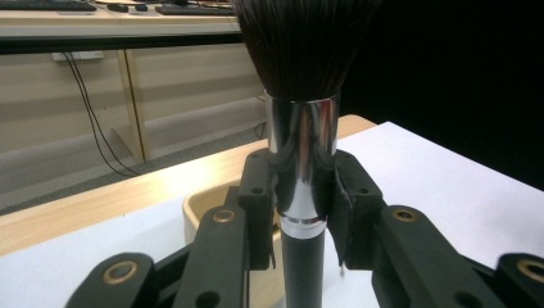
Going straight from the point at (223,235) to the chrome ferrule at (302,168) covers 1.2 inches.
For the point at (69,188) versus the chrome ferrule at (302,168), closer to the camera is the chrome ferrule at (302,168).
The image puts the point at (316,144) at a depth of 3.1 inches.
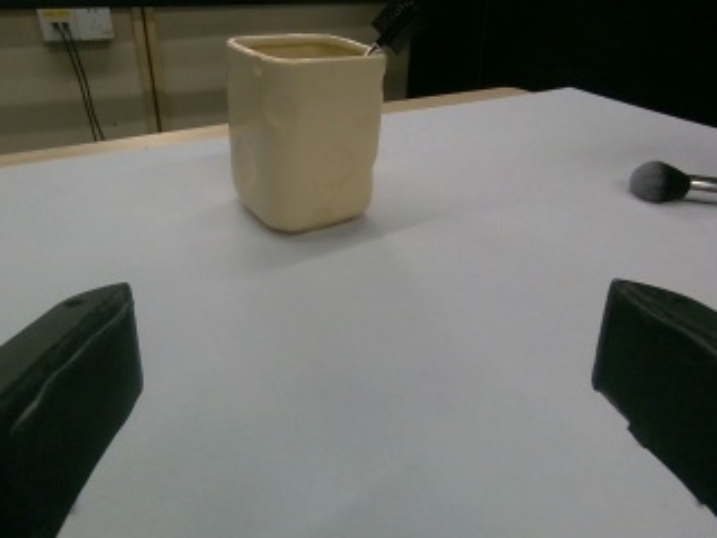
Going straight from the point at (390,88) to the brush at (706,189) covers 67.0 inches.
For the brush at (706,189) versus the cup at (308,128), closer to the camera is the cup.
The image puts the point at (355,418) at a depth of 8.0 inches.
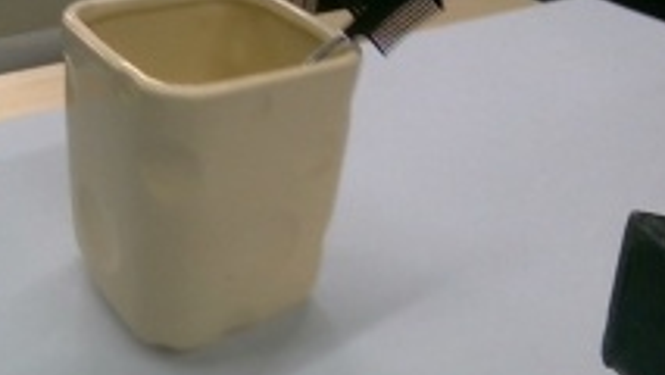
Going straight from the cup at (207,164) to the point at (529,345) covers 6.2 inches.
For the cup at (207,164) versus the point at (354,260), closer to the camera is the cup at (207,164).
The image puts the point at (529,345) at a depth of 11.1 inches.
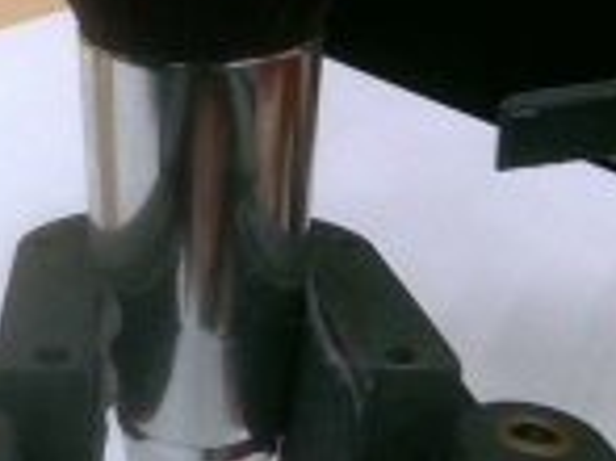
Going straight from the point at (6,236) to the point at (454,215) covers 8.6 inches.
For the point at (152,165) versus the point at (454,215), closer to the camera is the point at (152,165).
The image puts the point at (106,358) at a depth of 3.4 inches.
